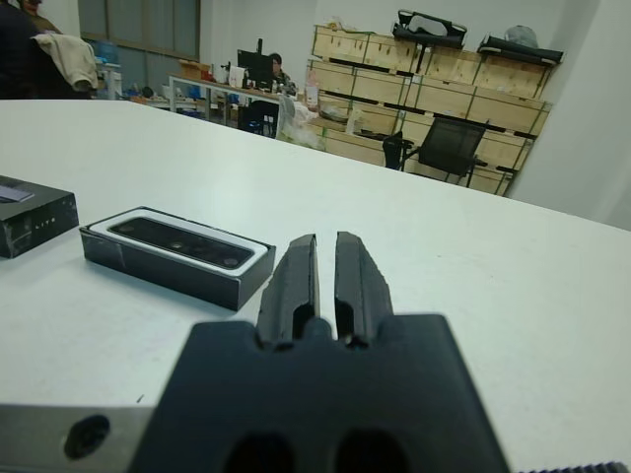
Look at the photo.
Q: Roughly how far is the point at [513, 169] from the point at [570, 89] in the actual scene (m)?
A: 0.65 m
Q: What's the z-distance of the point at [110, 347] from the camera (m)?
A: 0.13 m
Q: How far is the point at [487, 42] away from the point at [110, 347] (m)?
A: 3.23 m
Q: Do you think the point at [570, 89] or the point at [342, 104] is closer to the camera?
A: the point at [570, 89]
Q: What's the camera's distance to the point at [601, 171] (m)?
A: 2.09 m
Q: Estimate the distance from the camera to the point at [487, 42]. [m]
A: 2.40 m
